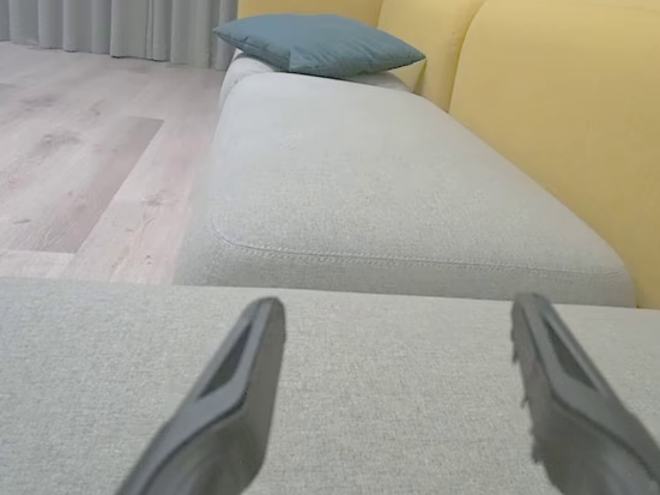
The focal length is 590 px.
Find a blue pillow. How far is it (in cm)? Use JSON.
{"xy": [327, 47], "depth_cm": 163.4}
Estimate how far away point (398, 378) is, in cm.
36.7
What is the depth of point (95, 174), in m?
1.64
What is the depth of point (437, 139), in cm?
108.1
